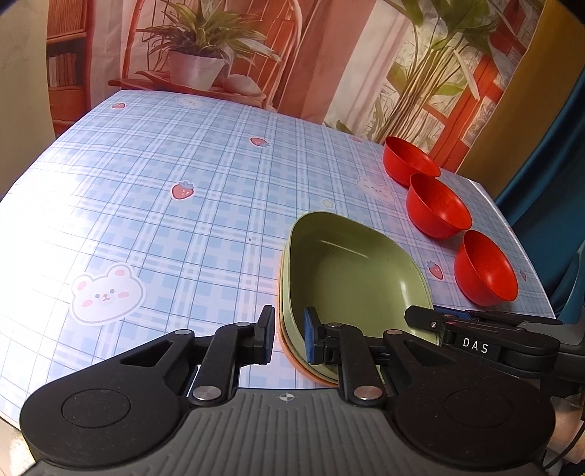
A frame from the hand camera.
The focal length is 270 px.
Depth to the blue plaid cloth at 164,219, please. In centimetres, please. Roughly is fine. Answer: 26 cm
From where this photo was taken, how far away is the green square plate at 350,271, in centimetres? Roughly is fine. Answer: 24 cm
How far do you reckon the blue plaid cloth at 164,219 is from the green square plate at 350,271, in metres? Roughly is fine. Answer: 0.19 m
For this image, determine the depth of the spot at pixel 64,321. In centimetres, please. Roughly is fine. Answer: 16 cm
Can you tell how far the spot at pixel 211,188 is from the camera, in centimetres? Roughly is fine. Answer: 30 cm
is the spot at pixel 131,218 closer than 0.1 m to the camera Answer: no
